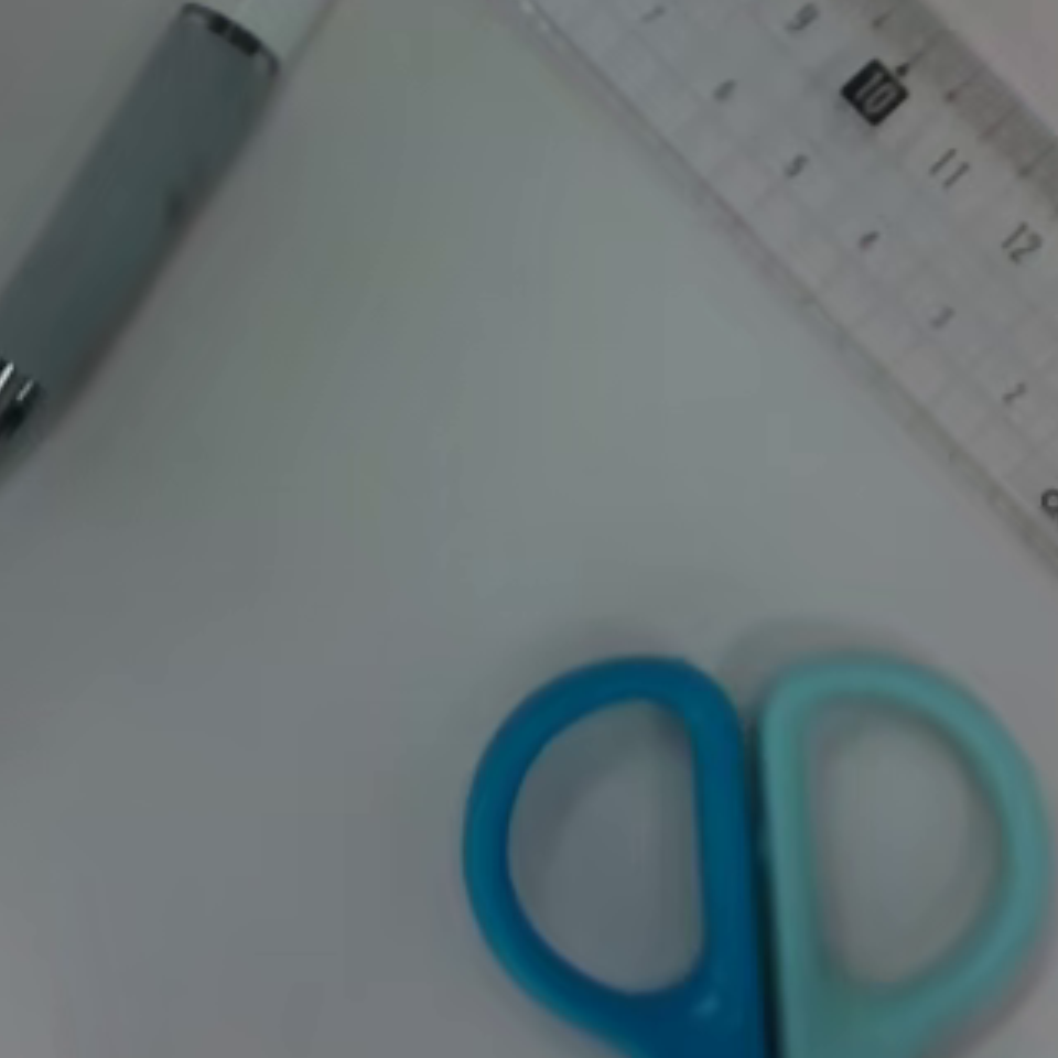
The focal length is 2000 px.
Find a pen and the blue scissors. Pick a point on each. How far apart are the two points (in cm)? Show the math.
Pen: pixel (163, 186), depth ≈ 19.5 cm
Blue scissors: pixel (758, 881), depth ≈ 18.6 cm
Gap across the image ≈ 8.6 cm
Depth gap = 19.5 - 18.6 = 0.9 cm
Total distance = √(gap across the image² + depth gap²) = √(8.6² + 0.9²) = 8.6 cm
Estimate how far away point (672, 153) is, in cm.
19.9
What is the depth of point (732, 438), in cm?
19.4
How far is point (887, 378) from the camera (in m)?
0.194
